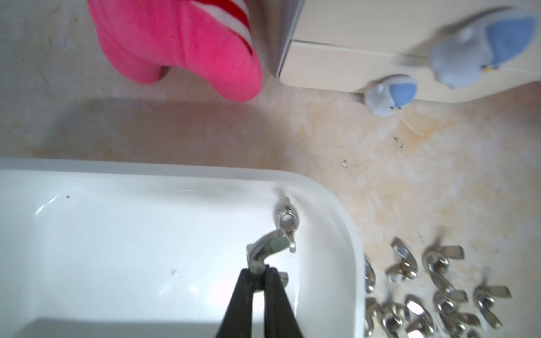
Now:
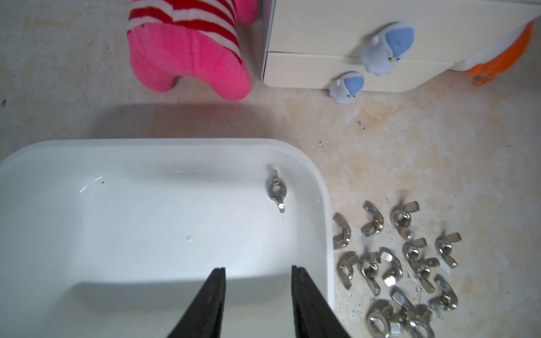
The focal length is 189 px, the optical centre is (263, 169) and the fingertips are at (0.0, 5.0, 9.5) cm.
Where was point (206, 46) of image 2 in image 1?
[202, 26]
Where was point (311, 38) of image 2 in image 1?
[361, 24]
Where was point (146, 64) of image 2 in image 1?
[117, 47]
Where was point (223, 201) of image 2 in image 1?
[219, 230]
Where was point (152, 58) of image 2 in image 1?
[124, 39]
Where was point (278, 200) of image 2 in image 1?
[288, 234]
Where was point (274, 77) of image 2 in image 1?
[295, 75]
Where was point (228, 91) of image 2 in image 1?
[231, 91]
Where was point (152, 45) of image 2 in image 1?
[122, 20]
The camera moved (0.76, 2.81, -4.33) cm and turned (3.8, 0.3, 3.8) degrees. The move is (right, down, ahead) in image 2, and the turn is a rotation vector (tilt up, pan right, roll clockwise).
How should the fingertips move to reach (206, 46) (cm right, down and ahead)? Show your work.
Match in image 1: (202, 26)
Lens distortion: small
Without the rotation = (202, 26) rotated by (-3.8, -0.3, -3.8) degrees = (195, 49)
Shift in x = 195 - 206 = -11 px
Pixels from centre = 195 - 263 = -68 px
Depth = (focal length * move right - pixels from centre * move ahead) / shift = (189 * 0.76 - (-68) * (-4.33)) / (-11) = (143.64 - 294.44) / (-11) = -150.8 / (-11) = 13.7 cm
Right of the camera: about -4.1 cm
Down from the camera: about -8.4 cm
Offset = (right, down, depth) - fingertips = (-4.1, -8.4, 13.7) - (0.0, 5.0, 9.5) = (-4.1, -13.4, 4.2) cm
Between the fingers? no
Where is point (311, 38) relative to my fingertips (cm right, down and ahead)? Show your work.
Match in image 1: (361, 24)
Lens distortion: small
Without the rotation = (361, 24) rotated by (-3.8, -0.3, -3.8) degrees = (346, 38)
Shift in x = 346 - 311 = 35 px
Pixels from centre = 346 - 263 = 83 px
Depth = (focal length * move right - pixels from centre * move ahead) / shift = (189 * 0.76 - 83 * (-4.33)) / 35 = (143.64 - (-359.39)) / 35 = 503.03 / 35 = 14.4 cm
Right of the camera: about 3.7 cm
Down from the camera: about -9.4 cm
Offset = (right, down, depth) - fingertips = (3.7, -9.4, 14.4) - (0.0, 5.0, 9.5) = (3.7, -14.4, 4.9) cm
Between the fingers? no
